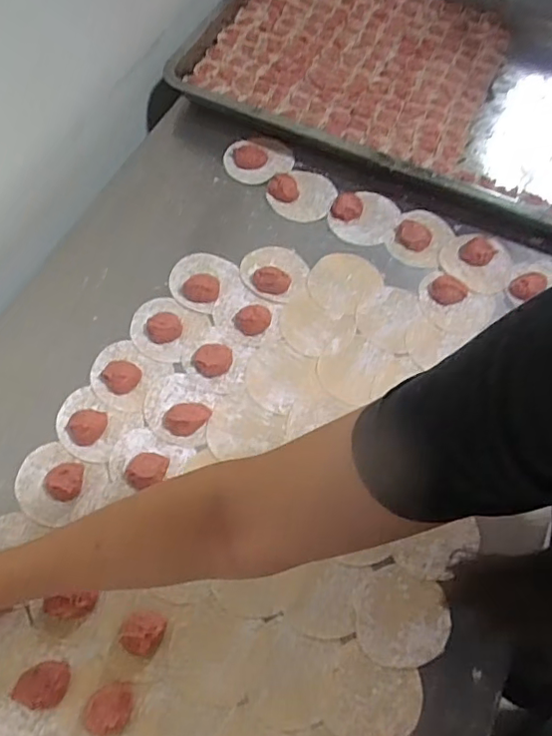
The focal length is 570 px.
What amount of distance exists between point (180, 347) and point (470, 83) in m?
0.52

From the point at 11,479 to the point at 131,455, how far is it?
11.3 centimetres

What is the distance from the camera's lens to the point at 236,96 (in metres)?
0.73

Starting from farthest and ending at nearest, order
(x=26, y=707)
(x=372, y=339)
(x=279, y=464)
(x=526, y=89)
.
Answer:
(x=526, y=89) → (x=372, y=339) → (x=26, y=707) → (x=279, y=464)

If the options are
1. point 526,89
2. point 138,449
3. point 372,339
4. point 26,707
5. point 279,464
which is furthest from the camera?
point 526,89

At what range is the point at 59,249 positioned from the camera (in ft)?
2.15

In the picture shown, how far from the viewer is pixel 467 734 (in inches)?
18.05

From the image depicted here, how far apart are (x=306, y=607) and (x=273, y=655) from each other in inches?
1.86

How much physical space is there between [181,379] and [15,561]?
0.775ft

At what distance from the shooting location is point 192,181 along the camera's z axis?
70.4cm

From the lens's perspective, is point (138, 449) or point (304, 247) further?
point (304, 247)

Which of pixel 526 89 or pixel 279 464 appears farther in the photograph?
pixel 526 89

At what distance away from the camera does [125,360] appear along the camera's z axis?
1.972 ft

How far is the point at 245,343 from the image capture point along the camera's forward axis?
61.0cm

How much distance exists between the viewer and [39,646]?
48.2 cm

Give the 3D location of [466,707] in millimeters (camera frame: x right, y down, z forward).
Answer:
(155, 276, 468)

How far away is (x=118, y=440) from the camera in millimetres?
564

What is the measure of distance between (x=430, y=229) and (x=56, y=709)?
606mm

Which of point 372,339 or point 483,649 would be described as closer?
point 483,649

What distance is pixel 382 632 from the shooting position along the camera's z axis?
19.50 inches

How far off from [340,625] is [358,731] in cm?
7.8

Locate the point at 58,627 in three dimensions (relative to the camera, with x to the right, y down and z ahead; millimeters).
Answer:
(-185, 220, 487)

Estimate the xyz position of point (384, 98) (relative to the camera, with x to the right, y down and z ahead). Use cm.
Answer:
(13.6, -33.9, 72.4)
